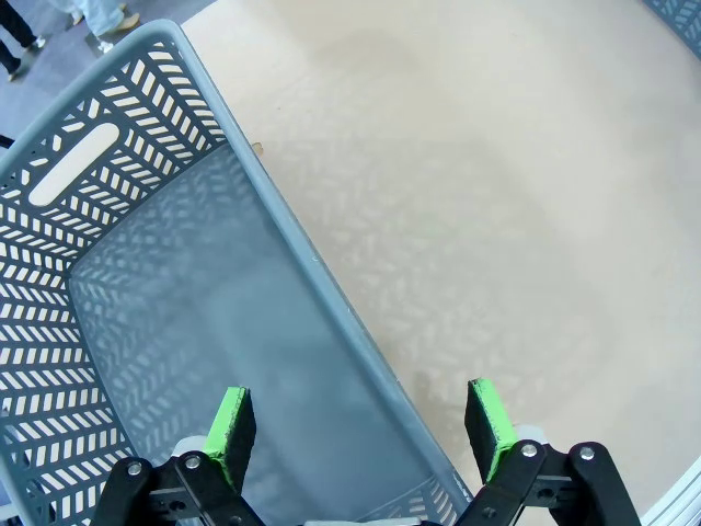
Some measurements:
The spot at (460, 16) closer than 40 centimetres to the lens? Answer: yes
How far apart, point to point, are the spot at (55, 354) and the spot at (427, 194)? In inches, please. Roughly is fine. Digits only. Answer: 12
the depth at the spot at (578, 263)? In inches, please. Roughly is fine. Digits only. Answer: 9
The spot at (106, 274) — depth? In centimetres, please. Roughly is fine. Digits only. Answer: 28
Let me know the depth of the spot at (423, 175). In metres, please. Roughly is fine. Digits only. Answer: 0.26
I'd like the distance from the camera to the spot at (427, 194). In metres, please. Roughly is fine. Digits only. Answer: 0.26
